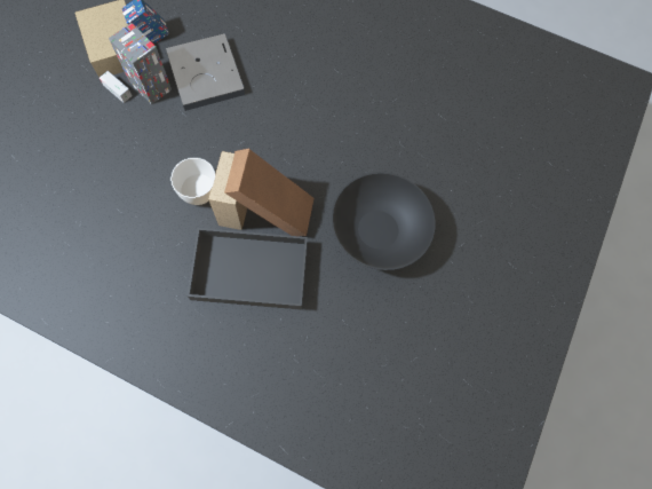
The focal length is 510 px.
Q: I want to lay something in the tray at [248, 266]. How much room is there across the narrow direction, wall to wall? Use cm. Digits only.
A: 12.5
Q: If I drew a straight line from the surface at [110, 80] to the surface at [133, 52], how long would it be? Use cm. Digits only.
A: 13.8
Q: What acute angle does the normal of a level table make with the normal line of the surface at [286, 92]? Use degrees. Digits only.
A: 0
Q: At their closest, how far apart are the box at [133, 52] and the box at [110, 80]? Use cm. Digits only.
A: 1.7
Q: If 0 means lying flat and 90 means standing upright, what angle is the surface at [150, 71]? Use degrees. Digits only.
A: 90
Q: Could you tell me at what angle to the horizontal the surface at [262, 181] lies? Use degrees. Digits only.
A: 53
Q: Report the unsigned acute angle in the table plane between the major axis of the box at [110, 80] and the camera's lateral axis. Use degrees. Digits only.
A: 41
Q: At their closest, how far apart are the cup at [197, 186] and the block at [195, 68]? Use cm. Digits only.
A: 14.8
